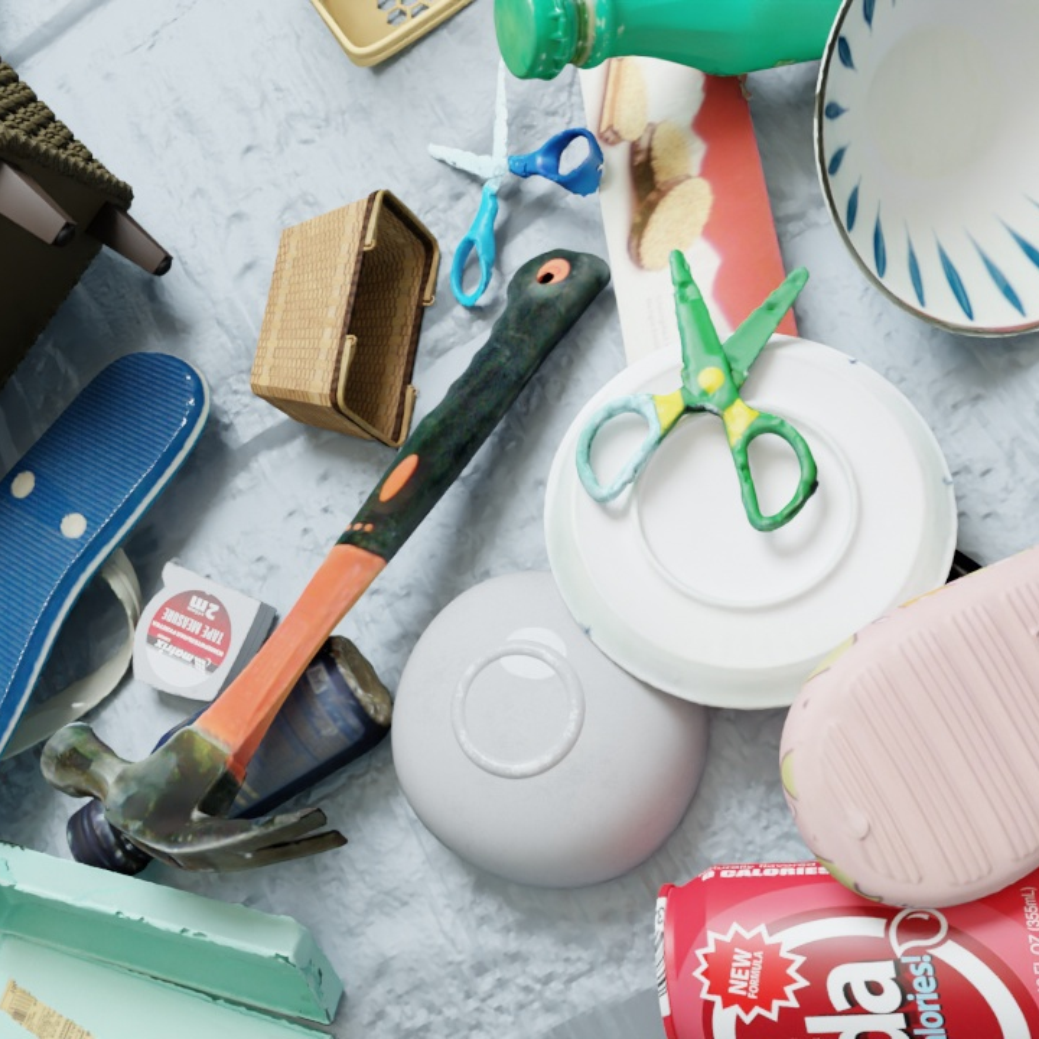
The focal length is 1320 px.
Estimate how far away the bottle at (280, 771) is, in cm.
60.1
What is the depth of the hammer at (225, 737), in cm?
57.6
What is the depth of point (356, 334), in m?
0.617
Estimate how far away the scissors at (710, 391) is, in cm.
52.2
